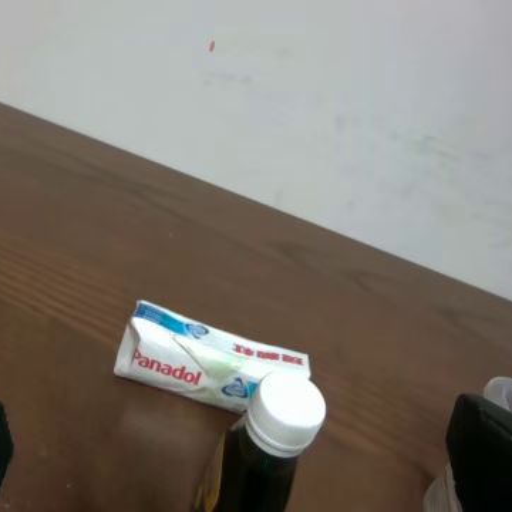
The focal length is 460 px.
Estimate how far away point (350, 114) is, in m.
0.553
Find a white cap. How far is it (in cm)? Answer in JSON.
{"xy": [286, 413], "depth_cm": 18.3}
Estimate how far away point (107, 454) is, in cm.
26.8
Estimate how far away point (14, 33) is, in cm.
62.6
